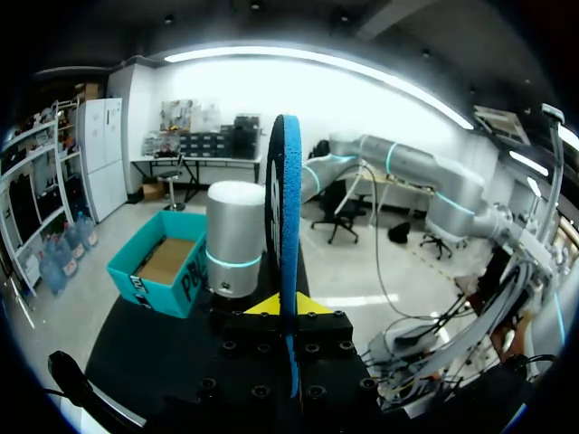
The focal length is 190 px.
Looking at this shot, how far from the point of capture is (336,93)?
2.583m

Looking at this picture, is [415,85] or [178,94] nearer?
[415,85]

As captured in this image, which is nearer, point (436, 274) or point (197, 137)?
point (436, 274)

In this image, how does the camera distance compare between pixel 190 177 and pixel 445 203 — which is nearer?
pixel 445 203

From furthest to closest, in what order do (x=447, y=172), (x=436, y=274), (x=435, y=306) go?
(x=436, y=274)
(x=435, y=306)
(x=447, y=172)

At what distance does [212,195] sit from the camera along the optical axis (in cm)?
25.3

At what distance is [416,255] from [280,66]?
3.636m

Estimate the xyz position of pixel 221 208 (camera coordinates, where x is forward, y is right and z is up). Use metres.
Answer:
(0.248, -0.094, 0.019)

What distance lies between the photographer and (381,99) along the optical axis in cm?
259.2

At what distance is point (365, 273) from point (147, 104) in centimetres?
444.2

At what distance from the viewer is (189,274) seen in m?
0.515

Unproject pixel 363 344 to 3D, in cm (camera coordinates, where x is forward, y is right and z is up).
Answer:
(105.6, 50.5, -85.2)

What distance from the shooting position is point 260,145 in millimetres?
2918

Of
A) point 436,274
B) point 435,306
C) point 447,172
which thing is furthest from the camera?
point 436,274

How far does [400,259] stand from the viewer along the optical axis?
2.228 metres

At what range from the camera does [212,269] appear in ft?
0.946

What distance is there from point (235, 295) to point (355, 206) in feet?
7.319

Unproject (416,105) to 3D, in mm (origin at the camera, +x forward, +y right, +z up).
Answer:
(2556, 2423, 2243)

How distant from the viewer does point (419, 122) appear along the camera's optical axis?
106.68 inches

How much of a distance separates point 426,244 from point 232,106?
3.969m

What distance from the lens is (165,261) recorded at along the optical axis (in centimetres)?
65.6

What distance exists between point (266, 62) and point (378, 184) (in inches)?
113.15

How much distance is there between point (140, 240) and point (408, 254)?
2.911 metres
